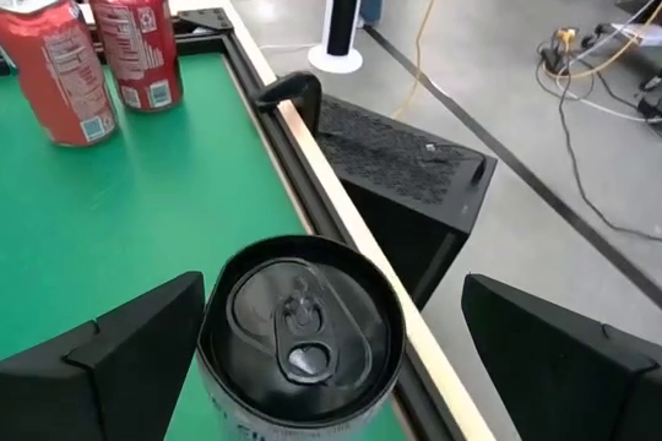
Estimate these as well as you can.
How much more forward travel do the fingers need to be level with the red can at 39,31? Measure in mm.
=> about 217 millimeters
In the left-right direction, how far is the red can at 39,31 from the fingers? Measure in mm.
=> left by 197 millimeters
how do i move the hand so it points straight at the black-topped can at 303,332, left/right and up/down
Measure in mm.
=> left by 9 millimeters; down by 9 millimeters
What distance is the black-topped can at 303,332 from the camera at? Measure in mm.
=> about 107 millimeters
